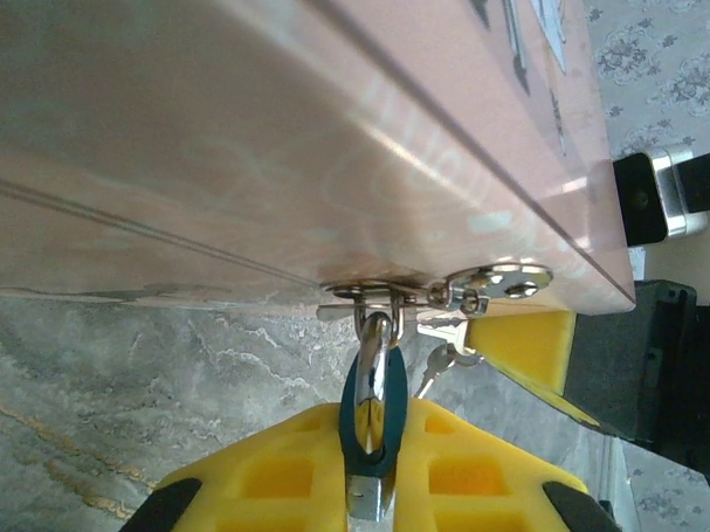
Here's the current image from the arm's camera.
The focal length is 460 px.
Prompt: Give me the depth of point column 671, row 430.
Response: Approx. 0.170 meters

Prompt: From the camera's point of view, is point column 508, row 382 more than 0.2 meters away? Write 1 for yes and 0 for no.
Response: 1

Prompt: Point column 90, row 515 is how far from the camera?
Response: Approx. 0.086 meters

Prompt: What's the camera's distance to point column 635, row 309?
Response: Approx. 0.169 meters

